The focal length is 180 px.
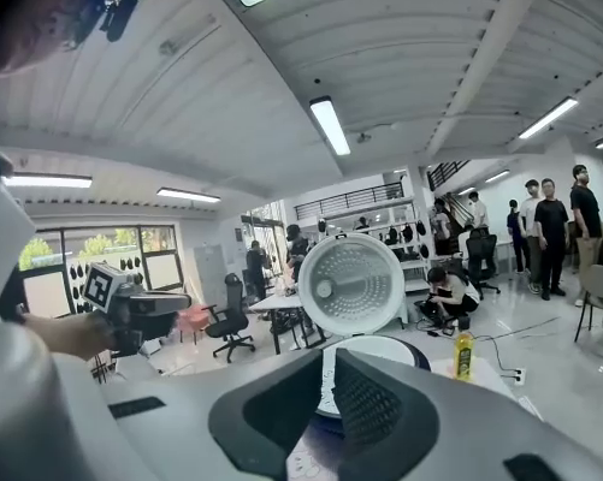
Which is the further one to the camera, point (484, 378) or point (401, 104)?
point (401, 104)

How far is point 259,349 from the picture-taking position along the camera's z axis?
2.376 meters

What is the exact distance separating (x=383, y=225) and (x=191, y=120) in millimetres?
3306

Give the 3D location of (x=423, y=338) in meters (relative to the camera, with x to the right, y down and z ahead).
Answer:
(1.333, 1.087, 1.552)

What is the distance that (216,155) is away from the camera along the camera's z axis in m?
2.600

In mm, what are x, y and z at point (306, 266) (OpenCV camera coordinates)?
(12, 67, 471)

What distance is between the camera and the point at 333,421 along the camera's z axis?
18.9 cm

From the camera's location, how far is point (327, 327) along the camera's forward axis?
0.441 metres

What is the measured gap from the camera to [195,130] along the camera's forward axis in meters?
1.968

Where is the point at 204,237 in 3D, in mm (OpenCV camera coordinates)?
(-2437, -108, 4399)

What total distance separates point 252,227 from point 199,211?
4.660 ft

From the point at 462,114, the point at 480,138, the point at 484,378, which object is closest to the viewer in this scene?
the point at 484,378

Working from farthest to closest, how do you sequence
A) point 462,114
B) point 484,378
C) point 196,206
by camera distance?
point 196,206, point 462,114, point 484,378

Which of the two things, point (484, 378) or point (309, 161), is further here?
point (309, 161)

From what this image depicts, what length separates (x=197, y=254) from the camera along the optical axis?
414.4cm

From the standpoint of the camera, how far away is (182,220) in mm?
4118

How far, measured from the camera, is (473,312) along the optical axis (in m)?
1.631

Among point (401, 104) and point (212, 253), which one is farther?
point (212, 253)

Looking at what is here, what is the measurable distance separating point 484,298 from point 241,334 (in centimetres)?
410.7

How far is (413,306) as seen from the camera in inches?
94.36

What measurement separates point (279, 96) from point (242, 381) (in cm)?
227.1

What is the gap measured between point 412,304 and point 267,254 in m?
3.427

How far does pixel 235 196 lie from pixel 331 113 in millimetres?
3024
